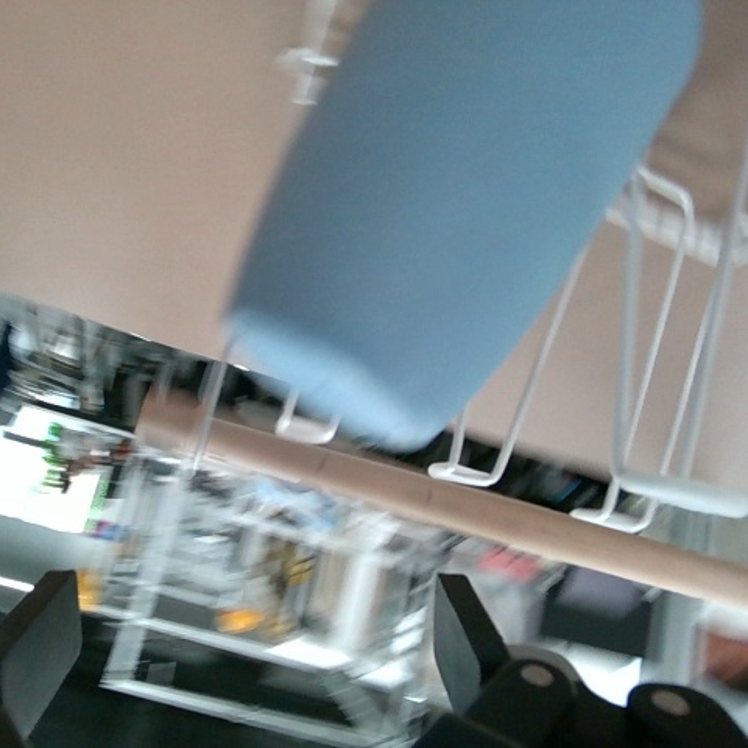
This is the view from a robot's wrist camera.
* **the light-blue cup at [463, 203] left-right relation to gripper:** Right.
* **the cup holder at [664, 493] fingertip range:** 0.11 metres.
